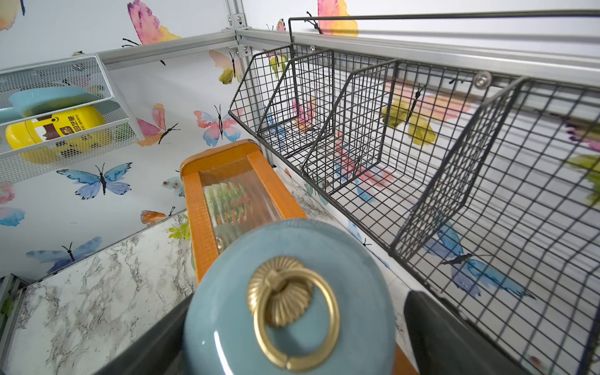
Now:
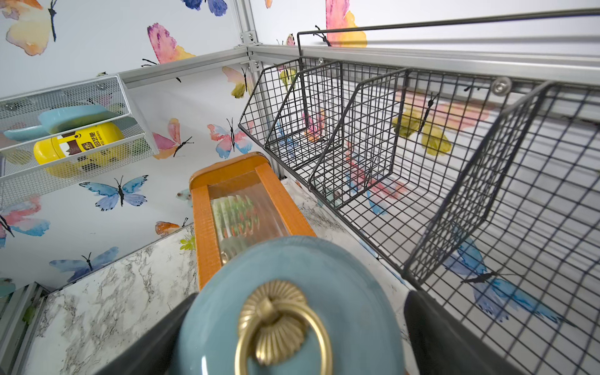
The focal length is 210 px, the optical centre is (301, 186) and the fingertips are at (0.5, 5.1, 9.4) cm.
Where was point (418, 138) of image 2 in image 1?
[406, 128]
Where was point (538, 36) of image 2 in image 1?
[516, 33]
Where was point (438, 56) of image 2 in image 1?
[426, 48]
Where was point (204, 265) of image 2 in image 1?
[200, 248]
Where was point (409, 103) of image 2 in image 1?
[398, 94]
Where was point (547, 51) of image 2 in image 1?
[523, 48]
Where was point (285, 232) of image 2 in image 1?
[278, 218]
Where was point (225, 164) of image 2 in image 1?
[216, 151]
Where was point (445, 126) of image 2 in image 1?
[430, 117]
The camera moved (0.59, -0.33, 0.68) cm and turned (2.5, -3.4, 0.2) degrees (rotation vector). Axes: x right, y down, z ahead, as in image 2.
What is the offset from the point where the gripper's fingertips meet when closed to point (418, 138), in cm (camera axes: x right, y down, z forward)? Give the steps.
Same point in image 1: (406, 128)
Lens distortion: small
With the camera's turn undone = (406, 128) rotated by (-2.5, 3.4, -0.2) degrees = (421, 136)
Parallax in x = 421 - 418 = 3 px, too small to triangulate
Estimated depth: about 28.3 cm
Right of the camera: about 15.8 cm
Down from the camera: about -6.0 cm
Offset = (right, down, depth) - fingertips = (15.8, -6.0, 28.3) - (0.5, 5.1, 9.4) = (15.3, -11.1, 18.9) cm
Would the fingertips close on that exact spot? no
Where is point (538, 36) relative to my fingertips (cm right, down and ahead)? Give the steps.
Same point in image 1: (516, 33)
Lens distortion: small
With the camera's turn undone = (516, 33) rotated by (-2.5, 3.4, -0.2) degrees = (535, 37)
Parallax in x = 535 - 538 = -3 px, too small to triangulate
Estimated depth: about 16.5 cm
Right of the camera: about 18.7 cm
Down from the camera: about -11.1 cm
Offset = (right, down, depth) - fingertips = (18.7, -11.1, 16.5) - (0.5, 5.1, 9.4) = (18.2, -16.2, 7.1) cm
Would the fingertips close on that exact spot? no
